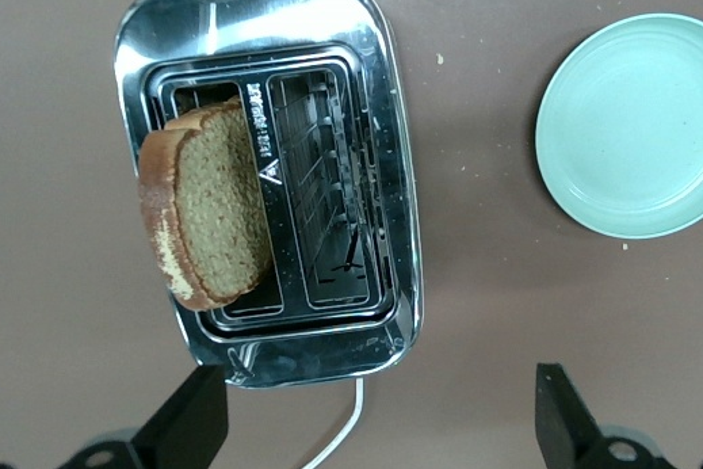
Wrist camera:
What's the image-vertical offset of the blue plate at (648, 129) from the gripper's line in the wrist camera? Answer: Up by 7.7 centimeters.
The gripper needs to line up with the toaster at (290, 38); what side-to-side move does that take? Answer: Left by 5.5 centimeters.
Please say distance from gripper finger tip until the bread slice at (202, 205). Answer: About 15.0 centimeters.
How much do the fingers need to go left or right to get in line with the blue plate at (648, 129)? Answer: Right by 22.0 centimeters.
The toaster at (290, 38) — how far ahead of the fingertips along the approach axis? Answer: About 12.0 centimeters.
How far forward until the jaws are level with the blue plate at (648, 129)? Answer: About 31.9 centimeters.
